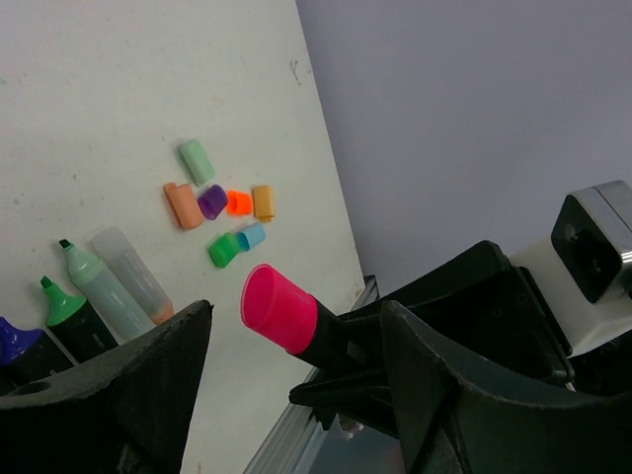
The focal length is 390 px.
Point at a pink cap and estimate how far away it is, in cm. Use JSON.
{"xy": [279, 311], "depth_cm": 15.2}
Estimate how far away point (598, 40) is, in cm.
61.9
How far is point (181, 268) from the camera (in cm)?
35.1
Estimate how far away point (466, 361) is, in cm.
8.7
